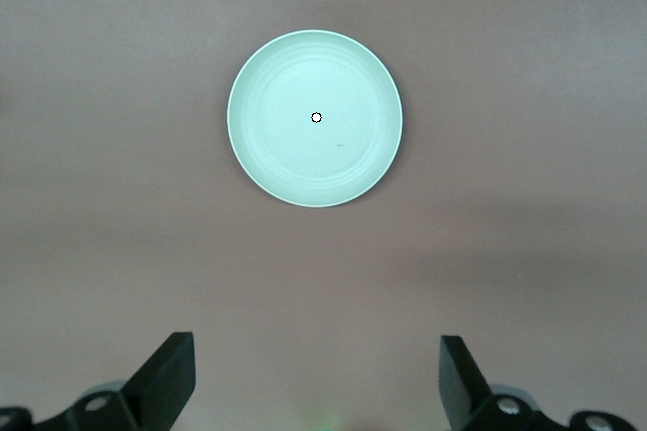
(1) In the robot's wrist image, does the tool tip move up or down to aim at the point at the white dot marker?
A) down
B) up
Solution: B
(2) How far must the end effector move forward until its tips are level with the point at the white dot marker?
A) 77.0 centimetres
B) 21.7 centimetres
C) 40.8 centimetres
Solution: C
